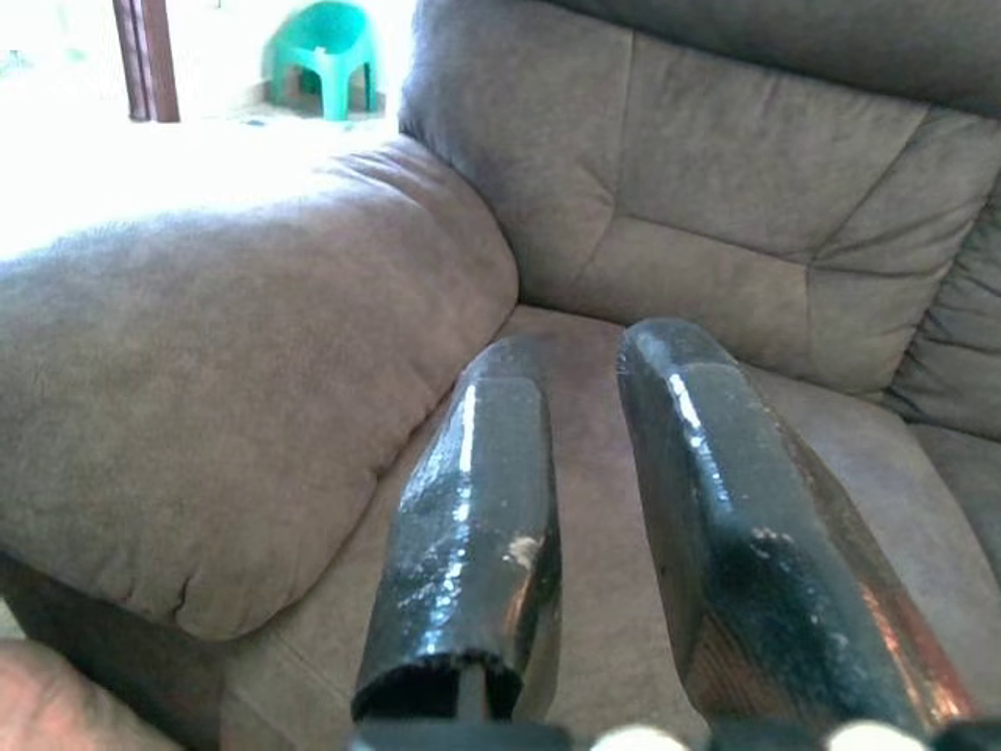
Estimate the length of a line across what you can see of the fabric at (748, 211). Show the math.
Real size ≈ 64.1 cm
Endpoints: (402, 121), (950, 264)
Size in the image = √((950 − 402)² + (264 − 121)²) = 566 px
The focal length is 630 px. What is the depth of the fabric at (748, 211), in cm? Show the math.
Distance from the camera = focal length × real size ÷ size in the image = 630 × 64.1 ÷ 566 = 71.3 cm
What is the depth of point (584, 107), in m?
0.69
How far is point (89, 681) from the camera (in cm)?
46.2
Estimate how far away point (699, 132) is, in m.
0.68
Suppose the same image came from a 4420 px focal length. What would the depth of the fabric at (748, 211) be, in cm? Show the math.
Distance from the camera = focal length × real size ÷ size in the image = 4420 × 64.1 ÷ 566 = 500.6 cm
